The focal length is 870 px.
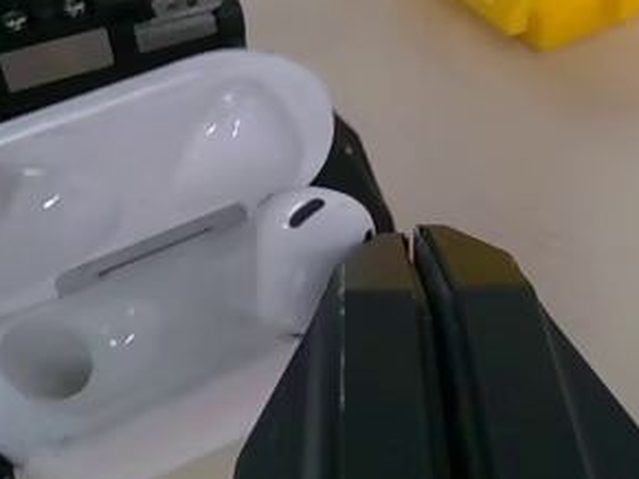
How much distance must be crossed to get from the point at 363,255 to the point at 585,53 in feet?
0.870

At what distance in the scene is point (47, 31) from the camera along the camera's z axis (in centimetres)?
14.9

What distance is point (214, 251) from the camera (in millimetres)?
122

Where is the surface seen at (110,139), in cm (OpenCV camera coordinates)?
(-2.7, -1.3, 11.3)

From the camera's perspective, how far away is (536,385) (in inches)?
2.63

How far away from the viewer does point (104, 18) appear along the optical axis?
0.498 feet

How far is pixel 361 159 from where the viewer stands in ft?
0.524

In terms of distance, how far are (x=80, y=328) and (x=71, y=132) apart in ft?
0.087

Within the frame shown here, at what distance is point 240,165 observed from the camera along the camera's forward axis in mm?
118

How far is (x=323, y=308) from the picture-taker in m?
0.077

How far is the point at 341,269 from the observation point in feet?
0.278

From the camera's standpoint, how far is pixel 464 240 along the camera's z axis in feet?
0.306

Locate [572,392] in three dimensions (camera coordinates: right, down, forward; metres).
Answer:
(0.020, 0.012, 0.067)

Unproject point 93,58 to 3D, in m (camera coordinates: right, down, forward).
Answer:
(-0.040, -0.032, 0.153)

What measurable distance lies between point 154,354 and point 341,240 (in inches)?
1.28

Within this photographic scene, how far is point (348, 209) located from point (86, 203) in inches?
1.35
